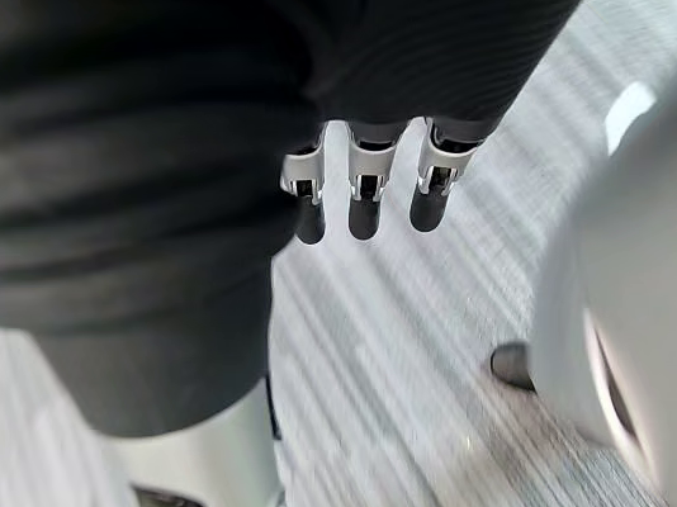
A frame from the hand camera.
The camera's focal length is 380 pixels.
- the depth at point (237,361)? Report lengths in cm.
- Approximately 6.6 cm.
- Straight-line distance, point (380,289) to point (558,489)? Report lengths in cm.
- About 33.5 cm.
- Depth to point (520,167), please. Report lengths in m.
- Looks like 0.549 m.
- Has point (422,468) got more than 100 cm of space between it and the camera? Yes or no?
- No
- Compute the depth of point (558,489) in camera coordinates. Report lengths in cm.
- Around 47.1 cm.
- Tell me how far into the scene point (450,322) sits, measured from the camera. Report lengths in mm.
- It's roughly 540 mm from the lens.
